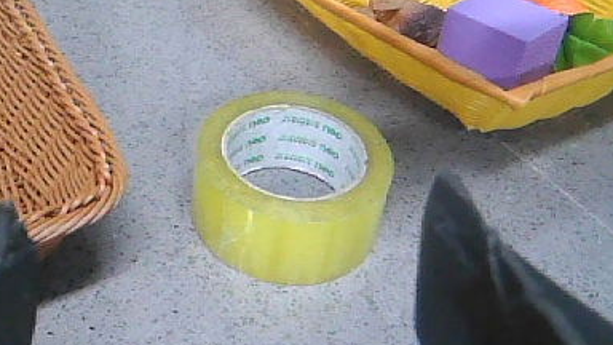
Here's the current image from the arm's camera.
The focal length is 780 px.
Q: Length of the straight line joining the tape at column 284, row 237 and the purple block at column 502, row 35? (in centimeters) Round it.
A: roughly 21 centimeters
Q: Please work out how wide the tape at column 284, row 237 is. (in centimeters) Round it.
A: Approximately 10 centimeters.
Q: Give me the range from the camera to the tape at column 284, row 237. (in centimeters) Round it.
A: I'd say 40 centimeters.
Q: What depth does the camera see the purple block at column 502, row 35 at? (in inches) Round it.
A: 20 inches or so.
